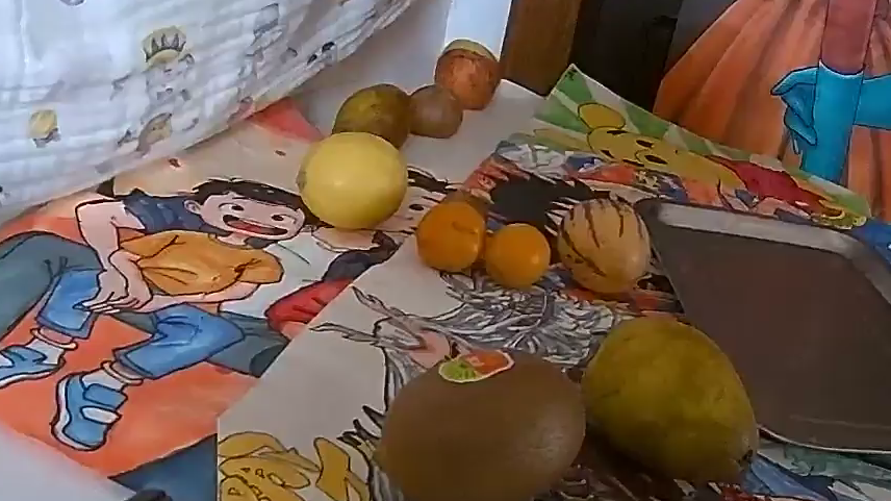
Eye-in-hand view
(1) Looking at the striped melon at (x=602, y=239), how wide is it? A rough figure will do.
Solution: Width-wise, the striped melon at (x=602, y=239) comes in at 5 centimeters.
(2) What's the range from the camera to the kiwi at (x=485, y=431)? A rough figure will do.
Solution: The camera sees the kiwi at (x=485, y=431) at a depth of 22 centimeters.
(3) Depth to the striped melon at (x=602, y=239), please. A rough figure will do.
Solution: The striped melon at (x=602, y=239) has a depth from the camera of 39 centimeters.
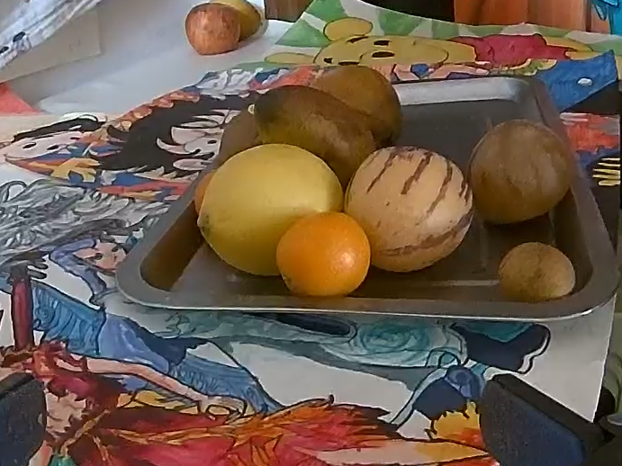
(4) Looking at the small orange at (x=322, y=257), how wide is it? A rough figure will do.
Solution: Width-wise, the small orange at (x=322, y=257) comes in at 3 centimeters.
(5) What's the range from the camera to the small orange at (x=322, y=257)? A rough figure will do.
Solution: The camera sees the small orange at (x=322, y=257) at a depth of 24 centimeters.
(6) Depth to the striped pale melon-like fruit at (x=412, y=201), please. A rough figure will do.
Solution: The striped pale melon-like fruit at (x=412, y=201) has a depth from the camera of 25 centimeters.
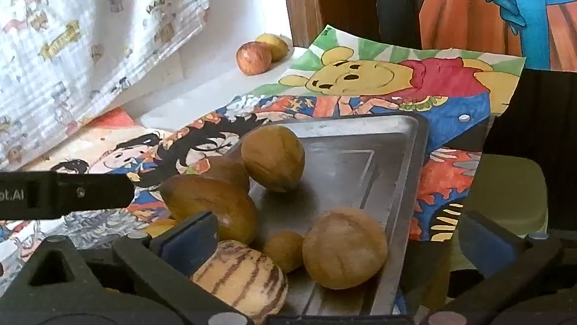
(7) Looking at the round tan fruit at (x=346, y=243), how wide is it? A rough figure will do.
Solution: Width-wise, the round tan fruit at (x=346, y=243) comes in at 4 centimeters.
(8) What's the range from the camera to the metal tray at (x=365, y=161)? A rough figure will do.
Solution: The camera sees the metal tray at (x=365, y=161) at a depth of 33 centimeters.
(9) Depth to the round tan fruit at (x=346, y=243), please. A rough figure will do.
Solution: The round tan fruit at (x=346, y=243) has a depth from the camera of 19 centimeters.
